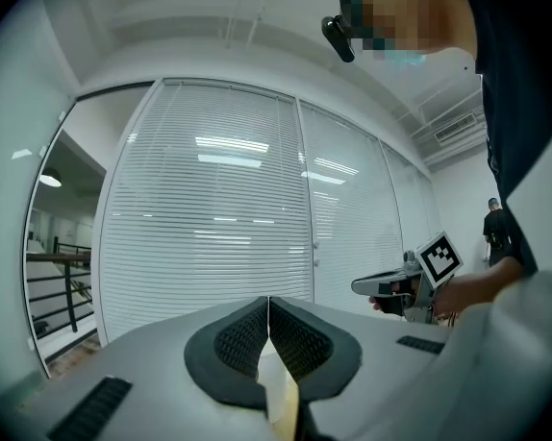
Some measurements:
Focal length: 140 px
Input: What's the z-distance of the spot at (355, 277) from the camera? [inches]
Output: 35.7
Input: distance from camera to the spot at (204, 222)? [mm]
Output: 648
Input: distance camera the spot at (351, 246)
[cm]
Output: 94.5
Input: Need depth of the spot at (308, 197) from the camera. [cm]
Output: 89.6
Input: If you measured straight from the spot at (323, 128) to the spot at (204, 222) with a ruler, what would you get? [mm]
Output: 1214
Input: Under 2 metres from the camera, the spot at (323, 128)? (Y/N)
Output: Y.
